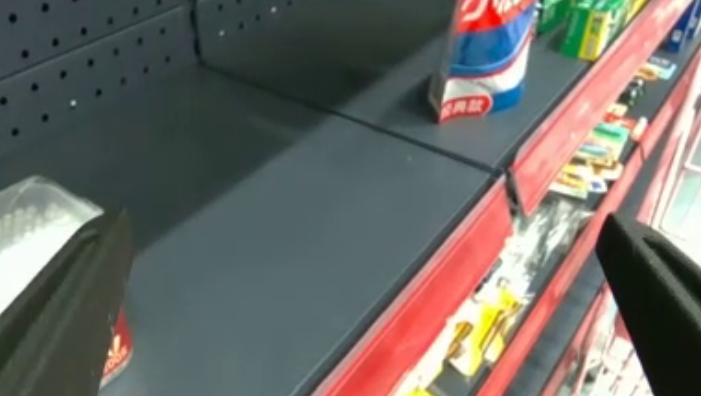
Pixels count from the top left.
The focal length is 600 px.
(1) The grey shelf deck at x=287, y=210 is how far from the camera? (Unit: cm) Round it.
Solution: 39 cm.
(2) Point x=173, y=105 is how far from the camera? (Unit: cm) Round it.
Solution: 50 cm.
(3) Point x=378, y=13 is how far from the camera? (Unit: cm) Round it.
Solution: 66 cm.
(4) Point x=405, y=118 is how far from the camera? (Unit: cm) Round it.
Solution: 48 cm.
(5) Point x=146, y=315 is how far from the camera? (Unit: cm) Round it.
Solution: 32 cm.
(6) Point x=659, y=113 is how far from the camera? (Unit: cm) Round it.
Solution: 136 cm.
